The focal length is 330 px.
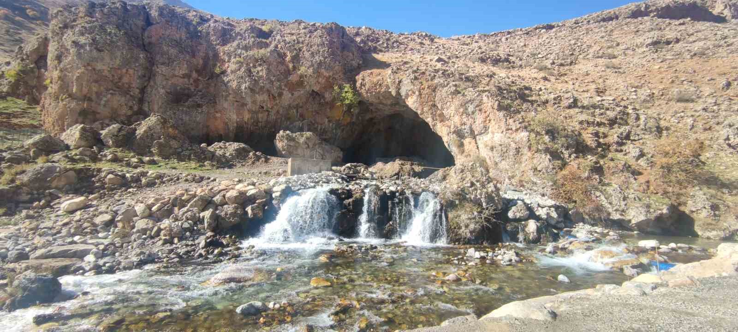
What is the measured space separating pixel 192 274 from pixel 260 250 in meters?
2.36

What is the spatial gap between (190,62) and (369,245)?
17752 mm

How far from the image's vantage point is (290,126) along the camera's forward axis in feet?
72.6

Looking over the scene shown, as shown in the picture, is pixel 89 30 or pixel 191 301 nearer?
pixel 191 301

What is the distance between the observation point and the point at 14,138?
1591cm

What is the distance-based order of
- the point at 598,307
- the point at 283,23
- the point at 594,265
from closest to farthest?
the point at 598,307 < the point at 594,265 < the point at 283,23

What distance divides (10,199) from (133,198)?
360 centimetres

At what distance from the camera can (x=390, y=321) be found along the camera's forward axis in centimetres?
559

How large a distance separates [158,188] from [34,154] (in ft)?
18.7

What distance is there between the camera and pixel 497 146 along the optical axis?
16.5 meters

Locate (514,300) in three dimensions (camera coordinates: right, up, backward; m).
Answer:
(2.88, -2.66, -6.43)

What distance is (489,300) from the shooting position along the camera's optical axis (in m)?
6.50

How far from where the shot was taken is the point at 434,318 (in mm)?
5715

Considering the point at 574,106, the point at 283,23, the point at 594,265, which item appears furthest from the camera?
the point at 283,23

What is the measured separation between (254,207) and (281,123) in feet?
38.2

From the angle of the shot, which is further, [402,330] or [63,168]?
[63,168]

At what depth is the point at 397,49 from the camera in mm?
27625

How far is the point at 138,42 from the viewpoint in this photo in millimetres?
19656

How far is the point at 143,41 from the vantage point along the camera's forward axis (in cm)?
1994

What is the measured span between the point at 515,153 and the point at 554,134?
1.98 meters

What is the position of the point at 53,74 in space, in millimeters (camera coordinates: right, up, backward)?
(-16960, 4925, -17562)

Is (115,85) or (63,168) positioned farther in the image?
(115,85)

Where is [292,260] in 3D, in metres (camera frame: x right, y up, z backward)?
(-2.14, -2.65, -9.16)
